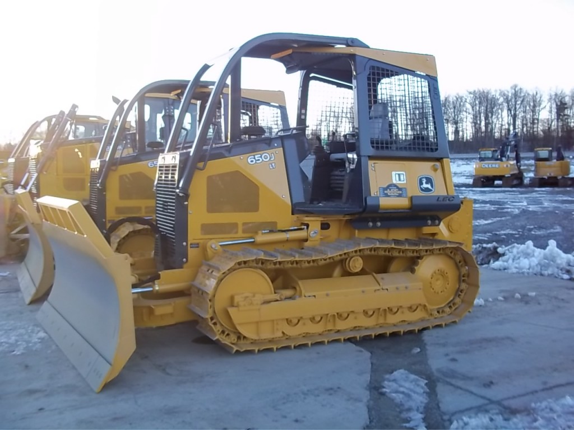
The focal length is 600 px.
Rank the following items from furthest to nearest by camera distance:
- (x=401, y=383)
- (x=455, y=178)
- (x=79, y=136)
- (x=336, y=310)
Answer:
(x=455, y=178) → (x=79, y=136) → (x=336, y=310) → (x=401, y=383)

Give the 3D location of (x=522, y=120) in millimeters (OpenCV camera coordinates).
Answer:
(29382, -11802, 74625)

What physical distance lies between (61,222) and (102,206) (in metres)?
3.34

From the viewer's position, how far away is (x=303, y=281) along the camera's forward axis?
5.98 meters

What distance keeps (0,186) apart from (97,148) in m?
3.40

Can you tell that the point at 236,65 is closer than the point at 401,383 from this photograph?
No

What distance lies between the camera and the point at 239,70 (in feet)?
20.1

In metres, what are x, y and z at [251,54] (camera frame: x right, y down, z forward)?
(-0.39, -1.77, 6.55)

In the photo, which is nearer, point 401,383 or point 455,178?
point 401,383

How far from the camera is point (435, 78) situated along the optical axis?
6.70 m

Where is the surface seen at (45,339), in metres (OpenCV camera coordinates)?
(-2.50, 1.28, 6.18)

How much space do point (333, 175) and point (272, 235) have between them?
122 centimetres

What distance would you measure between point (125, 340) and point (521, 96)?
77044mm

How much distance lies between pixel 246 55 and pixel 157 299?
2.79 metres

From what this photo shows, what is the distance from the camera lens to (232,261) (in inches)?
214

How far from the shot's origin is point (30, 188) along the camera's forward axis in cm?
1156

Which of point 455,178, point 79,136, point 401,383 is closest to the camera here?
point 401,383

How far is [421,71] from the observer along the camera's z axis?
660 centimetres

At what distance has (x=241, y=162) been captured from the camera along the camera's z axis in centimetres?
594

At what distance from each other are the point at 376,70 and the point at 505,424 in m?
3.74

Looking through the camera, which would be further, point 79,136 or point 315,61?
point 79,136

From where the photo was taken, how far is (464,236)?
7340 mm

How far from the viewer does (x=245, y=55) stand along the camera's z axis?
6504mm
